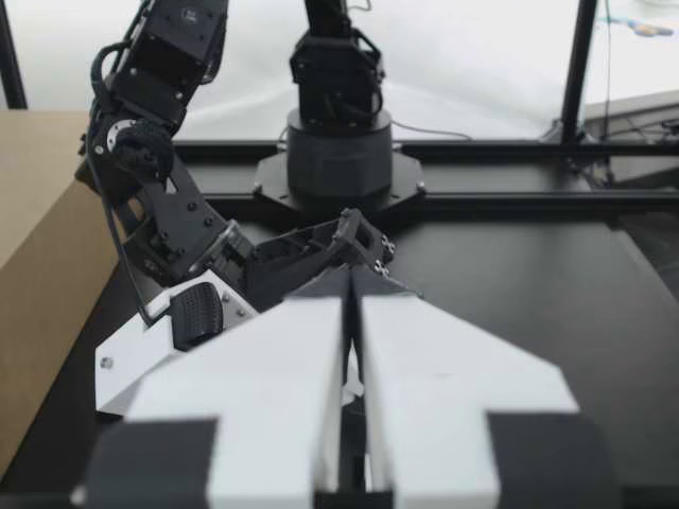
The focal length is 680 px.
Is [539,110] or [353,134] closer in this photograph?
[353,134]

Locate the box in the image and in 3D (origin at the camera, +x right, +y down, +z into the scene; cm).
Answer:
(42, 266), at (-23.6, 1.2, 50.4)

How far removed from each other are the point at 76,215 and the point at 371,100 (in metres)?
0.308

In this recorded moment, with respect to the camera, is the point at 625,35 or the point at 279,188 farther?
the point at 625,35

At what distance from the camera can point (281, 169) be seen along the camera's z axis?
2.669ft

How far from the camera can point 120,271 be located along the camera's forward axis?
25.92 inches

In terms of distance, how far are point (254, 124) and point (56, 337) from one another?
1.815ft

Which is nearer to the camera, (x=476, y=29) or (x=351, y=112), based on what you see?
(x=351, y=112)

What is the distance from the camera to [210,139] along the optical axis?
92.0 cm

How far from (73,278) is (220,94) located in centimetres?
53.9

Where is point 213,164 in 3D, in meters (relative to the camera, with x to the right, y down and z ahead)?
(-0.191, -0.112, 0.882)

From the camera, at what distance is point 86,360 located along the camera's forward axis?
0.548m

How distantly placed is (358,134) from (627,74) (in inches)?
27.53

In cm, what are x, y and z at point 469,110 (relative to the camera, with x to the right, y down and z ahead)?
(16.7, -21.5, 103.6)

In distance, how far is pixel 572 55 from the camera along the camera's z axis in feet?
2.849

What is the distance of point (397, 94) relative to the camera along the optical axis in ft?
3.566

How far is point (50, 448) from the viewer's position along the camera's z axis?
469 mm

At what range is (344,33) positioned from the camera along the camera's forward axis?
0.635 m
